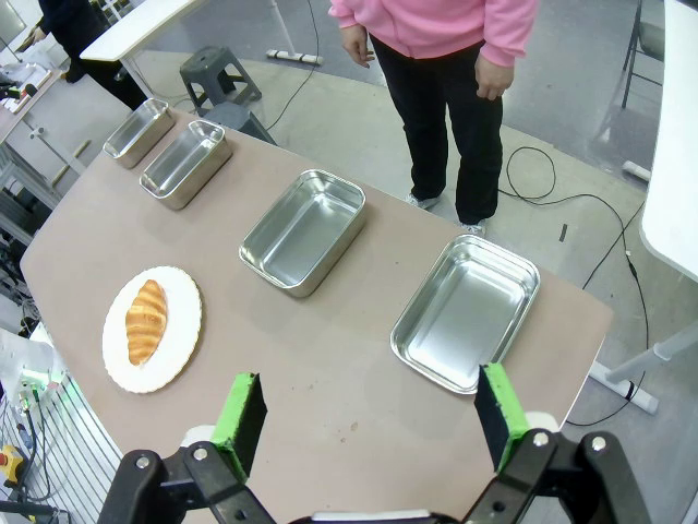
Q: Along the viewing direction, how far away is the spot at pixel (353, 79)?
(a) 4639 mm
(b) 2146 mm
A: (b) 2146 mm
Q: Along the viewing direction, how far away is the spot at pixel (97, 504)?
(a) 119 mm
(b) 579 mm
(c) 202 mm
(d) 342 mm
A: (b) 579 mm
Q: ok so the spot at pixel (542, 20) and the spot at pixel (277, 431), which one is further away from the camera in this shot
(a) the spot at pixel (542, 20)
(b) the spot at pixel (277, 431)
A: (a) the spot at pixel (542, 20)
